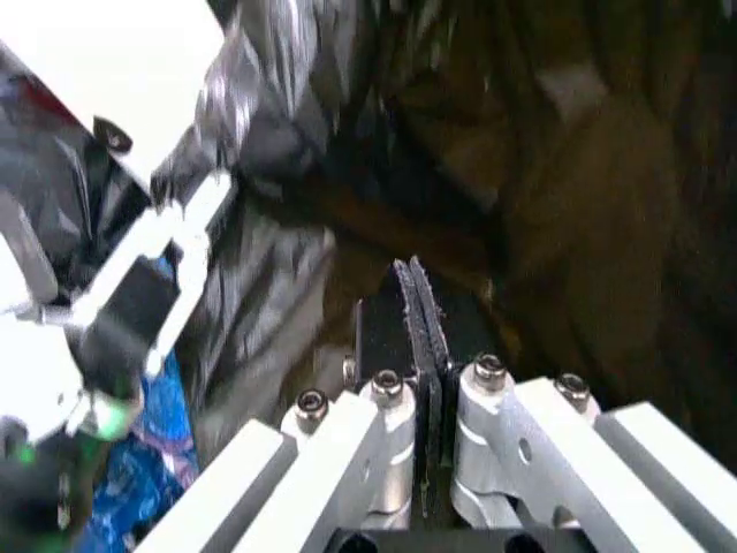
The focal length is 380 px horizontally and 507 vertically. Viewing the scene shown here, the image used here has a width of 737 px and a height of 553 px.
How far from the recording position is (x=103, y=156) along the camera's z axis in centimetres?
65.1

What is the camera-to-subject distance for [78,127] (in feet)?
2.046

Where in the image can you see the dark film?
(553, 150)

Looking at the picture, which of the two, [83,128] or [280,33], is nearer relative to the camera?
[280,33]

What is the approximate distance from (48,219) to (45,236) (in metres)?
0.023

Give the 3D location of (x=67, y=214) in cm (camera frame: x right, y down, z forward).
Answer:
(-46.9, -7.5, 58.5)

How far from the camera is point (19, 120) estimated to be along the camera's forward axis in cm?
56.6

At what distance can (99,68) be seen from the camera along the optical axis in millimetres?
560

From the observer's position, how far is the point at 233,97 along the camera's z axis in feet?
0.643

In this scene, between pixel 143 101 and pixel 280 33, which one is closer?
pixel 280 33

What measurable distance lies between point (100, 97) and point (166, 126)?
0.104 meters

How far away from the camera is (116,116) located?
623mm

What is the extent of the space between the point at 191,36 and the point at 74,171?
29.0cm

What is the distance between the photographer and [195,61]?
51.9cm

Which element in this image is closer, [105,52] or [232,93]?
[232,93]

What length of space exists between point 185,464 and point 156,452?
2.04 inches

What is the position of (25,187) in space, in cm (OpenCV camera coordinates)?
(-50.5, -10.2, 55.3)

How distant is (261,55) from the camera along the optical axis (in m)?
0.186
